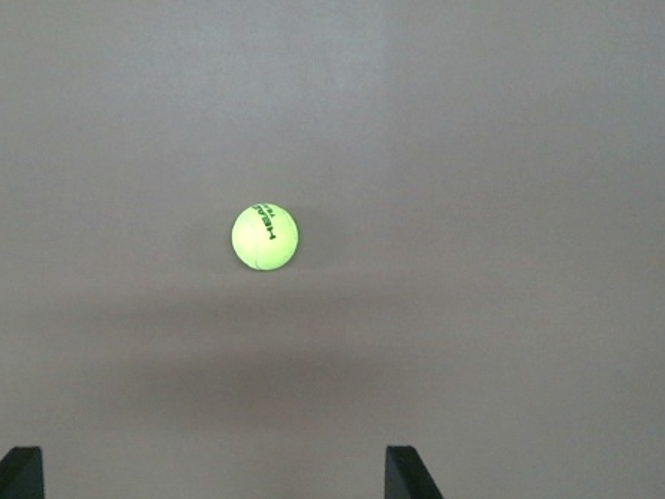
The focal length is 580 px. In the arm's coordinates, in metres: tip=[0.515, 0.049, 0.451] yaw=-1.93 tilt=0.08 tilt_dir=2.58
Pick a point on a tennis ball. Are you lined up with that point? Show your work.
Tennis ball: pixel (264, 231)
Spot straight below the gripper: (249, 232)
Offset right in the picture ≈ 0.014 m
Offset up in the picture ≈ 0.001 m
Picture right, in the arm's axes = (cos(yaw), sin(yaw)) = (cos(-1.93), sin(-1.93)) = (-0.352, -0.936)
Picture up, in the arm's axes = (-sin(yaw), cos(yaw)) = (0.936, -0.352)
Move = offset right × picture right + offset up × picture up = 0.014 × (-0.352, -0.936) + 0.001 × (0.936, -0.352) = (-0.004, -0.013) m
New position = tip + move = (0.515, 0.049) + (-0.004, -0.013) = (0.511, 0.036) m
Distance to move = √((-0.004)² + (-0.013)²) = 0.014 m
Lined up (within 0.02 m)? 0.014 < 0.02, so yes
